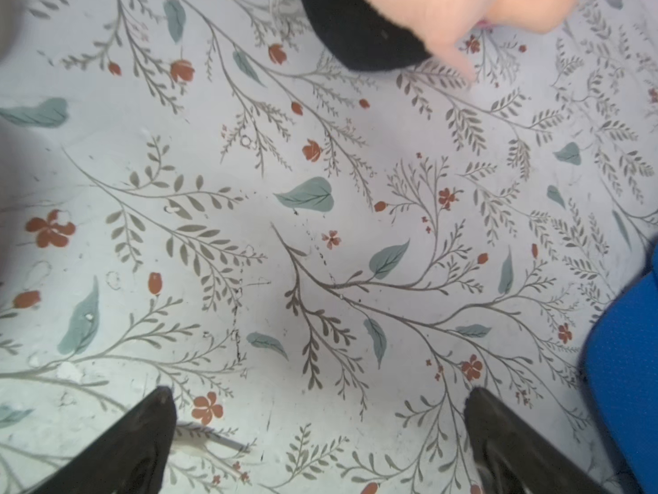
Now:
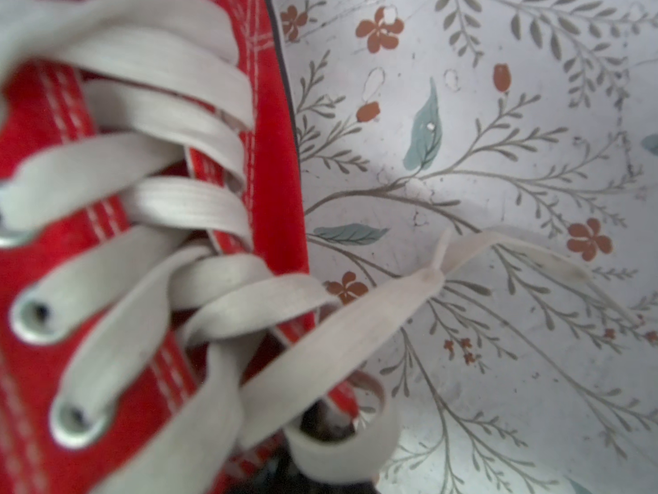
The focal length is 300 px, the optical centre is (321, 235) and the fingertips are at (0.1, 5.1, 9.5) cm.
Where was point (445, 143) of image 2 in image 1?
[100, 332]
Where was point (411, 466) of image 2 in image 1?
out of view
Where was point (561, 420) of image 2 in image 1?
out of view
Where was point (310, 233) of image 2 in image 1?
out of view
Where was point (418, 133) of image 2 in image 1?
[77, 321]
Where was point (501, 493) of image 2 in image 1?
out of view
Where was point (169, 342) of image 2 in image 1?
out of view
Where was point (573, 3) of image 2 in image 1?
[211, 238]
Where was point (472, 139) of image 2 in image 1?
[125, 329]
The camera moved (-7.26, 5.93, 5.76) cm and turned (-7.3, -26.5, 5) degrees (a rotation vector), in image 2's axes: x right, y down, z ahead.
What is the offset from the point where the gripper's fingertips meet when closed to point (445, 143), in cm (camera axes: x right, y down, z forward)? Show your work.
In image 1: (100, 332)
Lens distortion: small
Without the rotation = (100, 332) rotated by (7.3, 26.5, -5) degrees = (278, 287)
Disparity in x = 278 − 445 = -167 px
Pixels from centre = 278 − 321 = -43 px
Depth = (focal length × move right − pixels from centre × move ahead) ÷ disparity = (300 × (-7.26) − (-43) × 5.76) ÷ (-167) = (-2178 − (-247.68)) ÷ (-167) = -1930.32 ÷ (-167) = 11.6 cm
Right of the camera ≈ 4.8 cm
Down from the camera ≈ -3.3 cm
From the fingertips = (right, down, depth) − fingertips = (4.8, -3.3, 11.6) − (0.1, 5.1, 9.5) = (4.7, -8.4, 2.1) cm
Between the fingers? no
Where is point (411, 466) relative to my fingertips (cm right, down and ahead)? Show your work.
In image 1: out of view, so can't triangulate
Depth by eye ≈ 12.0 cm
Right of the camera ≈ 3.6 cm
Down from the camera ≈ 8.6 cm
From the fingertips = (right, down, depth) − fingertips = (3.6, 8.6, 12.0) − (0.1, 5.1, 9.5) = (3.5, 3.5, 2.5) cm
Between the fingers? no
